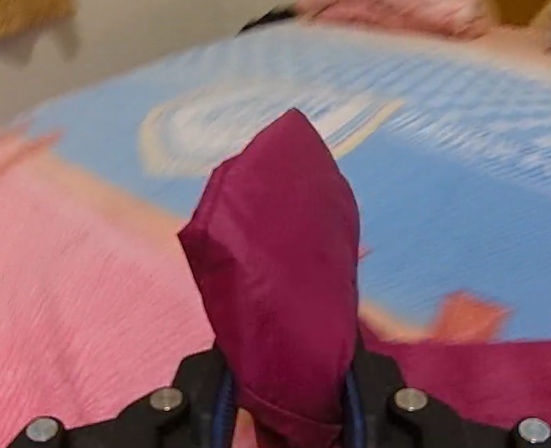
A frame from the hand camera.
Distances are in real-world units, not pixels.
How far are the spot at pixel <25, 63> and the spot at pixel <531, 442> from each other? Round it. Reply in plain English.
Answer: Looks like 165 centimeters.
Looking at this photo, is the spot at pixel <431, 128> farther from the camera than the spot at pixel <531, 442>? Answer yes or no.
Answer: yes
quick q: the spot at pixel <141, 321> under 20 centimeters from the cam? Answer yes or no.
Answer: no
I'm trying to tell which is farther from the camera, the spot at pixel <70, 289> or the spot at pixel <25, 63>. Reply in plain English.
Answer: The spot at pixel <25, 63>.
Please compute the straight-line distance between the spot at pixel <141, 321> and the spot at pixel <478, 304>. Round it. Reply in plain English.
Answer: Best guess: 23 centimeters.
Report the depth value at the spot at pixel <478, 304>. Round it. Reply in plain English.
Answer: The camera is 26 centimeters from the spot at pixel <478, 304>.
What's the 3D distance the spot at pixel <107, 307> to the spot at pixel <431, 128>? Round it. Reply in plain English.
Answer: About 43 centimeters.
